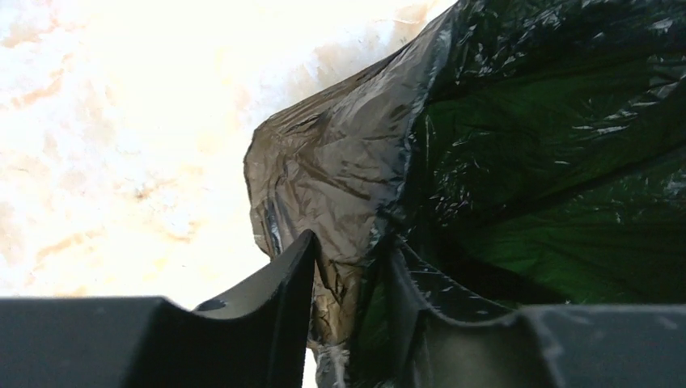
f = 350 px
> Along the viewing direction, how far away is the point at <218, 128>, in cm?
approximately 35.1cm
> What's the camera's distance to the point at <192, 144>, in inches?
approximately 13.8in
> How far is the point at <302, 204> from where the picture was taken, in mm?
approximately 149mm
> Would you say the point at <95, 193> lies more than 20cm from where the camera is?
yes
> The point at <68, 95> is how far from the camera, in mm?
approximately 333mm
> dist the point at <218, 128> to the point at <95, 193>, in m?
approximately 0.138m
